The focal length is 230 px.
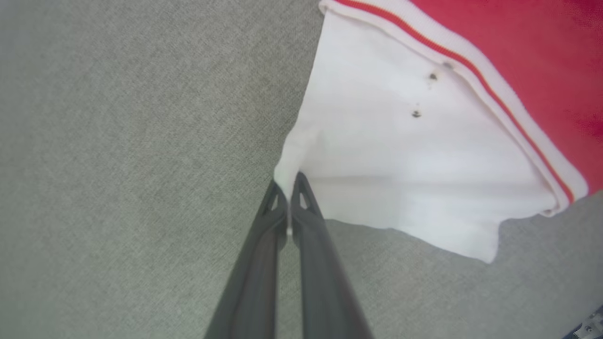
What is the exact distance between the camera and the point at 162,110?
143 millimetres

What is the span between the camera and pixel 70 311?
0.556ft

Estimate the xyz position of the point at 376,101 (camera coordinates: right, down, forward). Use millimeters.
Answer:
(41, -33, 126)

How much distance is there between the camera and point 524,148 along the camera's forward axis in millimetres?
118

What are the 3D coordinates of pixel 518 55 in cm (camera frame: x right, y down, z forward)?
(11.5, -5.6, 11.6)

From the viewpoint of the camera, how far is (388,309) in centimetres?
14.1

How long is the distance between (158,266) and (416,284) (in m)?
0.166

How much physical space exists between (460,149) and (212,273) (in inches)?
6.50

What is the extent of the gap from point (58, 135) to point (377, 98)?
0.714ft

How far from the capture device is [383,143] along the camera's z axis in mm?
125

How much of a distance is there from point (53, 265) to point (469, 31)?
0.321m

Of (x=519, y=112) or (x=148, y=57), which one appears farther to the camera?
(x=148, y=57)

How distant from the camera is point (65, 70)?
0.503ft

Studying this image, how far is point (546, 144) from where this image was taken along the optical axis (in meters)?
0.117

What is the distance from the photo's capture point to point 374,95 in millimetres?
126

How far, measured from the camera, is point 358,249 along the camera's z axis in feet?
0.449

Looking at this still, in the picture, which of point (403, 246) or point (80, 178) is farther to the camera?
point (80, 178)

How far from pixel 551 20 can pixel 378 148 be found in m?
0.114

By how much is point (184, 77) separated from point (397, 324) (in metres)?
0.203

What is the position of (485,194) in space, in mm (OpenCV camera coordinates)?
(101, 18, 124)
